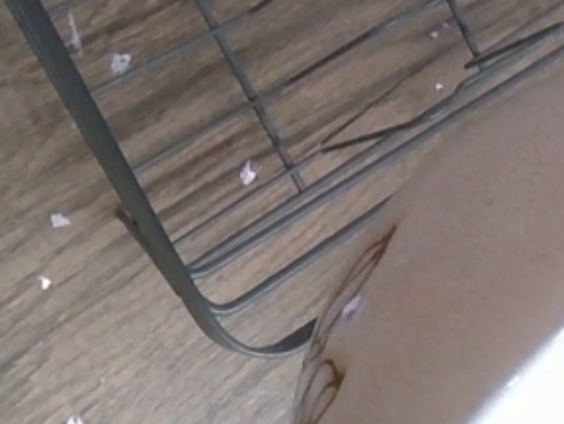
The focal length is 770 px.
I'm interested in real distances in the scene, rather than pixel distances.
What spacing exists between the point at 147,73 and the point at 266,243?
0.08 metres

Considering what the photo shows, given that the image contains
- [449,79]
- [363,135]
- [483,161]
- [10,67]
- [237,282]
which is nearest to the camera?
[483,161]

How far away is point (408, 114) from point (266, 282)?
105mm

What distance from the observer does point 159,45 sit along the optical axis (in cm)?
29.9

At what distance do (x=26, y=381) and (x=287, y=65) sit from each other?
0.16 meters

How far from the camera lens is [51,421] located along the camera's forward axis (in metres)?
0.28

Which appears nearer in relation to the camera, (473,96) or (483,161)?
(483,161)

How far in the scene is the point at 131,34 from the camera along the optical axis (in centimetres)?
29.4

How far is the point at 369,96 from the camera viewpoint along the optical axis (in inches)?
13.44

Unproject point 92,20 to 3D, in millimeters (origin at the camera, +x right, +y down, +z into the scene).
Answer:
(-71, -72, 288)

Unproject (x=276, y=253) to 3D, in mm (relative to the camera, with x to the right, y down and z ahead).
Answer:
(-2, 17, 321)

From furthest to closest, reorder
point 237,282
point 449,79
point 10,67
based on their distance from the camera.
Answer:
point 449,79 > point 237,282 > point 10,67

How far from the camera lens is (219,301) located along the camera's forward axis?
309 mm

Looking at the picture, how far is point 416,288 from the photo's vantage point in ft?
0.22

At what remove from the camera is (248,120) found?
0.32 m

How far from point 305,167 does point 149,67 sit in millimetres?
77

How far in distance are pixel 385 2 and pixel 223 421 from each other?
0.643 feet

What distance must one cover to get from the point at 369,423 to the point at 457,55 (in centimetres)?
32.5

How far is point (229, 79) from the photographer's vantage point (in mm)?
312

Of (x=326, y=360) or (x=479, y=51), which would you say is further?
(x=479, y=51)

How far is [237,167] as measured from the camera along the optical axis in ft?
1.03

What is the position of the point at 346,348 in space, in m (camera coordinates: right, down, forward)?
(0.006, 0.013, 0.071)

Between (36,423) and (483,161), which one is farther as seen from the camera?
(36,423)
